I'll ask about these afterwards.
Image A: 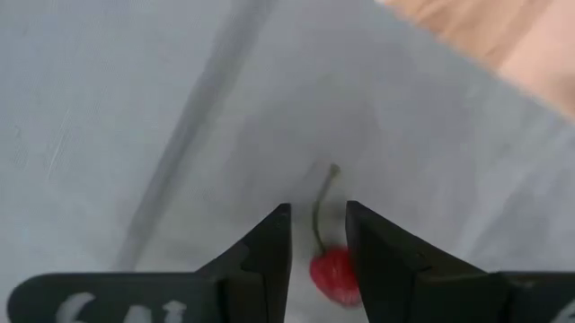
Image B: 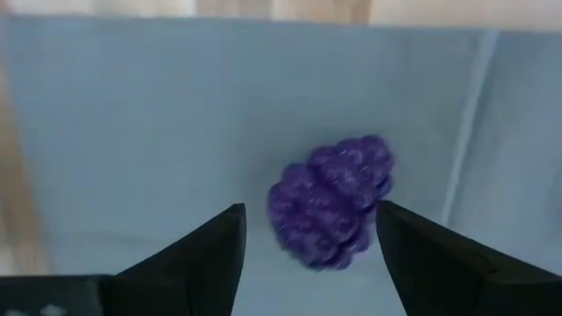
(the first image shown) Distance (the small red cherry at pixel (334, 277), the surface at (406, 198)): 43 millimetres.
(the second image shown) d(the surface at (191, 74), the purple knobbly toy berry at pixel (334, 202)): 96 millimetres.
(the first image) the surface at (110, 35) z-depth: 101 millimetres.
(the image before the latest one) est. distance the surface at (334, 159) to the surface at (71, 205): 107 millimetres.
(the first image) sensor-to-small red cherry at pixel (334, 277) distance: 115 millimetres.
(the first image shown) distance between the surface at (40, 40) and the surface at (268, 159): 91 millimetres.
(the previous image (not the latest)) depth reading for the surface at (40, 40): 101 millimetres.
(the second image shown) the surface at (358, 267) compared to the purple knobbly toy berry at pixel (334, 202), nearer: The purple knobbly toy berry at pixel (334, 202).
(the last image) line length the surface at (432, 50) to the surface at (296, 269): 138 millimetres.
